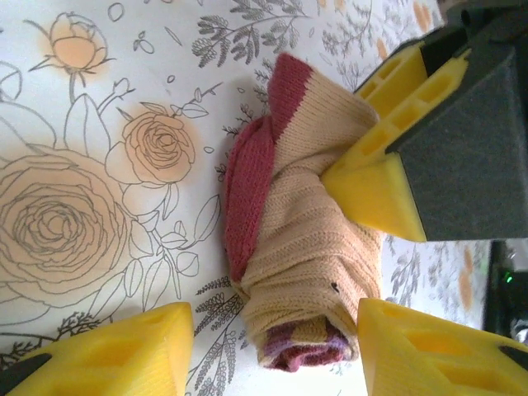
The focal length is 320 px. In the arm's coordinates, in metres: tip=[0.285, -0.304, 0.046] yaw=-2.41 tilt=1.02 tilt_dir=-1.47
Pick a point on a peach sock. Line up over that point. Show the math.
Peach sock: pixel (309, 239)
Where the gripper would land: (261, 315)
Gap right in the picture ~ 0.011 m
Gap up in the picture ~ 0.023 m
Picture right, in the arm's axes = (cos(yaw), sin(yaw)) = (cos(-2.41), sin(-2.41)) = (-0.744, -0.668)
Picture up, in the arm's axes = (-sin(yaw), cos(yaw)) = (0.668, -0.744)
Move = gap right * picture right + gap up * picture up = 0.011 * (-0.744, -0.668) + 0.023 * (0.668, -0.744) = (0.007, -0.024) m
New position = tip + move = (0.285, -0.304) + (0.007, -0.024) = (0.292, -0.328) m
Length of the move = sqrt(0.007**2 + (-0.024)**2) = 0.025 m
Lined up already (within 0.02 m)? 0.025 >= 0.02, so no
